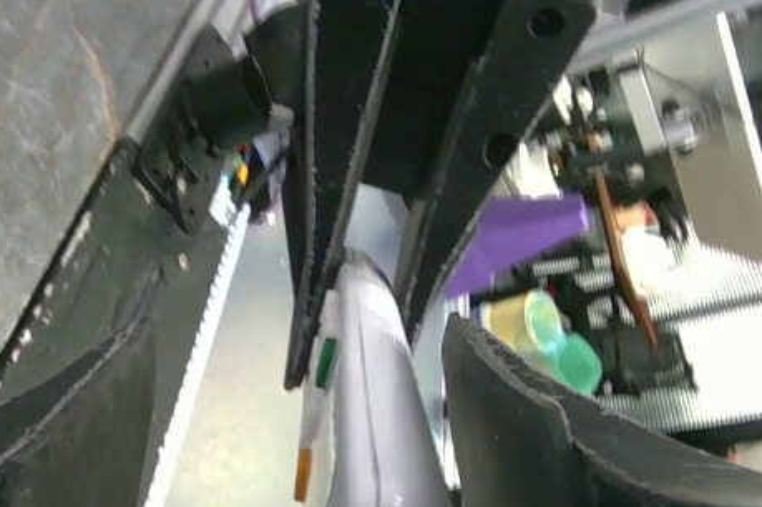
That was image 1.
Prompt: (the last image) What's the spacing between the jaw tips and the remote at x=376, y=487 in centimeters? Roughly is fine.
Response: 6 centimeters, roughly.

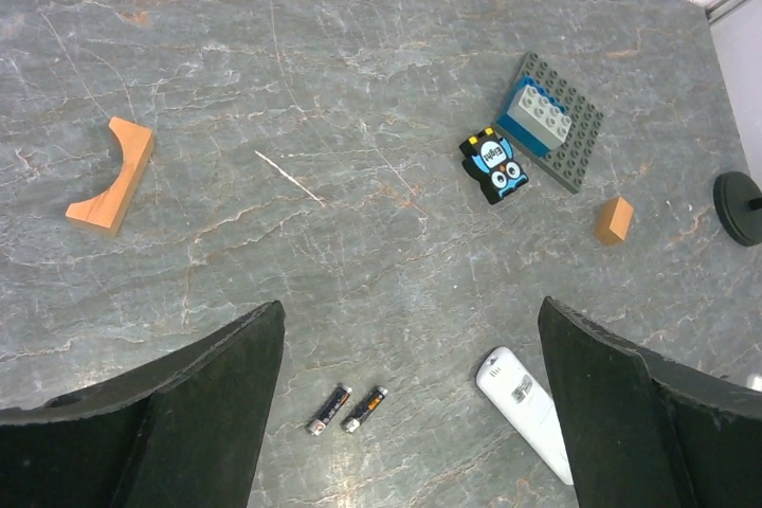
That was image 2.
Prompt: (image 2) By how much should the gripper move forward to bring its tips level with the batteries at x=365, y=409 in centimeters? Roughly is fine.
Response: 5 centimeters.

